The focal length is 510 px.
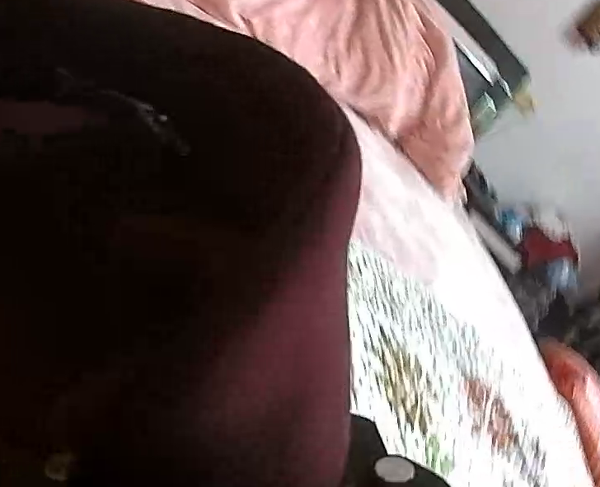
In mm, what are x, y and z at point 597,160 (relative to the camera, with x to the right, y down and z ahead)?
(1642, -452, 2403)

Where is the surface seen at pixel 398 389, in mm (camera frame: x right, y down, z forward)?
(124, 177, 598)

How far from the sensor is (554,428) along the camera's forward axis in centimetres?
98.0

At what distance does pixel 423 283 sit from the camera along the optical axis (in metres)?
0.912

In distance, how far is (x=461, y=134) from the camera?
1567 mm

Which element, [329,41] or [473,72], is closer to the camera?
[329,41]

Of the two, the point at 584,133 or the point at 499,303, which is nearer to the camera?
the point at 499,303

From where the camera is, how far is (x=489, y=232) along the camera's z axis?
2.149 meters

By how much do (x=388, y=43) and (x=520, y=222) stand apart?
125.6cm

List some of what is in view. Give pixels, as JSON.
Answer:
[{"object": "cloth", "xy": [103, 222]}]

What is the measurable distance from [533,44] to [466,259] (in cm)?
131.7

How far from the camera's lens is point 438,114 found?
154.5 cm

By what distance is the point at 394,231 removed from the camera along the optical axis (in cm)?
99.9

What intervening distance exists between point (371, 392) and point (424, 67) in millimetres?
1220

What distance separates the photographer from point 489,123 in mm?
2153

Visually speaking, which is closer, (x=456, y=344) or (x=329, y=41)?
(x=456, y=344)

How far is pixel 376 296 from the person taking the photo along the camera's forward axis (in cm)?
73.1

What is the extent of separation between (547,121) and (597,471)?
1.603 m
